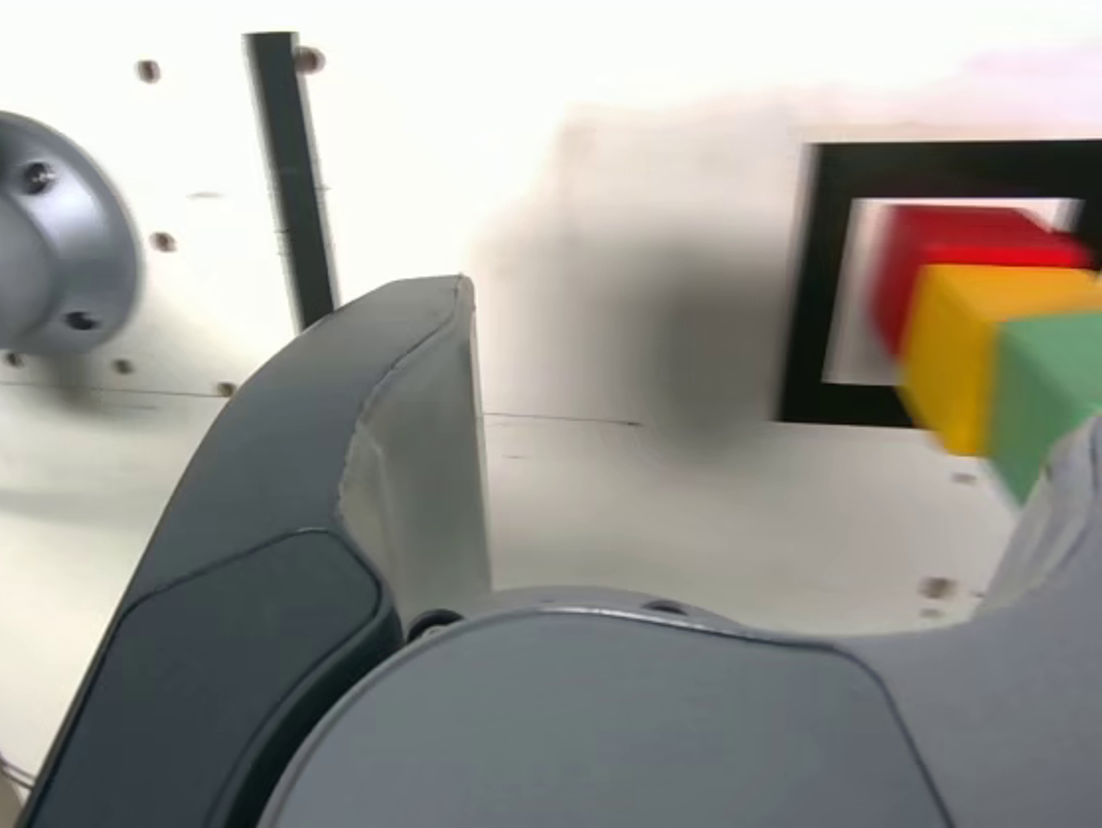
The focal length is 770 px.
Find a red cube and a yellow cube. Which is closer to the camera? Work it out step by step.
Red cube: pixel (919, 234), depth: about 23.0 cm
Yellow cube: pixel (964, 303), depth: about 19.6 cm
Compare the depths: 19.6 < 23.0
Closer: yellow cube
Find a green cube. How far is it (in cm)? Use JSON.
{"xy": [1047, 354], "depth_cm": 16.7}
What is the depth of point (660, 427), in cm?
30.8
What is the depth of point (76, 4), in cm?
27.5
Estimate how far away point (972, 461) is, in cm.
28.8
